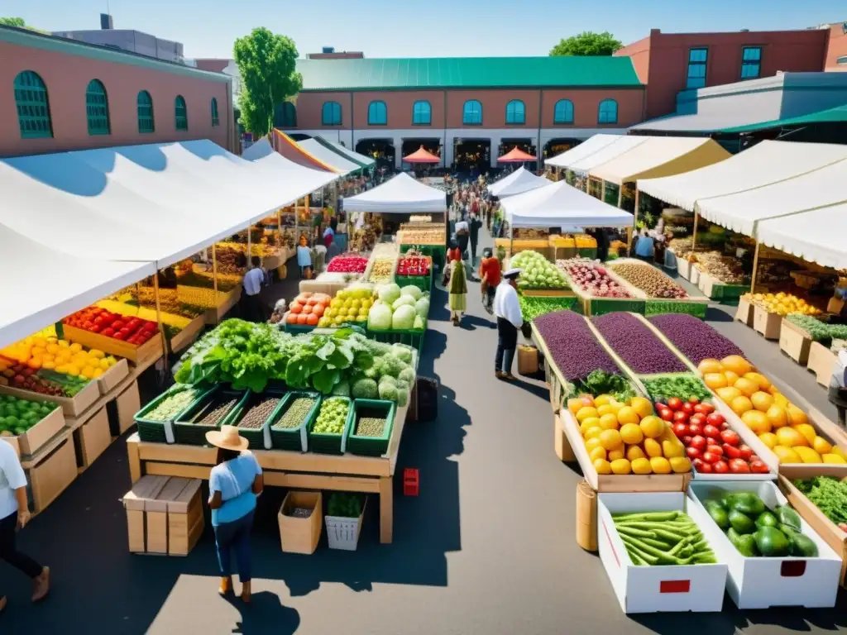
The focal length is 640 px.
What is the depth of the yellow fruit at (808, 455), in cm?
567.2
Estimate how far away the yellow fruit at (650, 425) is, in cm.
564.8
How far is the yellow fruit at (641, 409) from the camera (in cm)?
589.1
